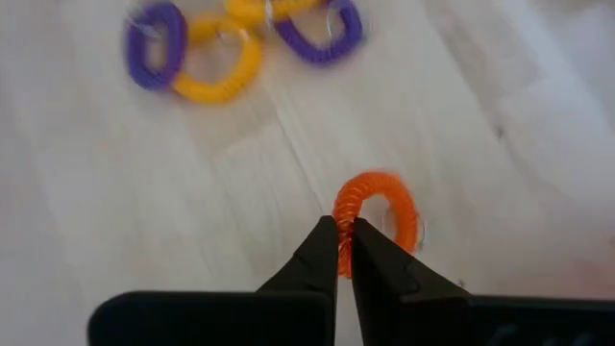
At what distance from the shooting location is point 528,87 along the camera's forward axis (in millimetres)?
143

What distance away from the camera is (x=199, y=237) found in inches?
6.23

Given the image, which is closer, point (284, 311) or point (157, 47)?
point (284, 311)

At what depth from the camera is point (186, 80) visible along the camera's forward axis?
161mm

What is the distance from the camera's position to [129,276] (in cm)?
16.1

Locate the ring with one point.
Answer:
[343, 223]

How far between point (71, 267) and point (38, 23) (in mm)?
143

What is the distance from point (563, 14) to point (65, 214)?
0.891 feet

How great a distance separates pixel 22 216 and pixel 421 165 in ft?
0.71

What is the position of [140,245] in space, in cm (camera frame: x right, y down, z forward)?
(-8.9, 3.6, 16.2)

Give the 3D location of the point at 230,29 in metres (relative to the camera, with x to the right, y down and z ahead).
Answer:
(-0.042, -0.079, 0.164)

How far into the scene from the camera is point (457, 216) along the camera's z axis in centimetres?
14.3

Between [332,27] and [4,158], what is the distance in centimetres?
19.8

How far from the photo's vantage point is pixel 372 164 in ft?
0.49

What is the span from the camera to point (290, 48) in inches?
6.33

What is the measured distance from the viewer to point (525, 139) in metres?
0.14
